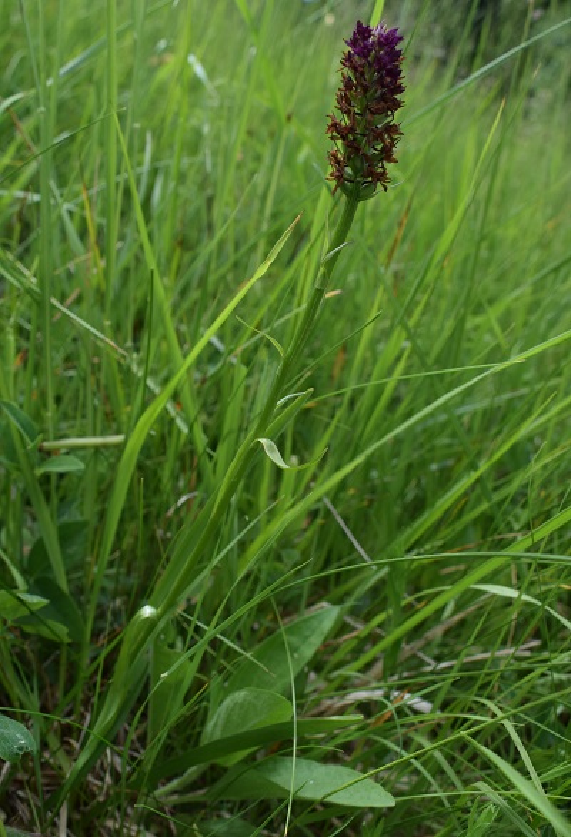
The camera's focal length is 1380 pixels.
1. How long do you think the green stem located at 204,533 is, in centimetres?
About 19.0 centimetres.
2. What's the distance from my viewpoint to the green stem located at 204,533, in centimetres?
I'd estimate 36.7 centimetres.
